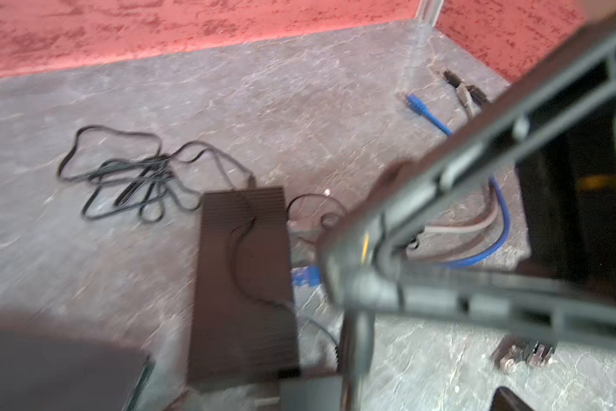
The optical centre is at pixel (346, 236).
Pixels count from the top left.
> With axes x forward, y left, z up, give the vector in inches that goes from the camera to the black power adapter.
(7.0, 0.6, -3.8)
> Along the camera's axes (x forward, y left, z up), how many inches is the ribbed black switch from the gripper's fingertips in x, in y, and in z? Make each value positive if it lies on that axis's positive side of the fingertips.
(4.4, 2.8, 0.7)
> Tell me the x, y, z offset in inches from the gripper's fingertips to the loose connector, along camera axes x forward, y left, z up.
(5.8, -5.8, -1.5)
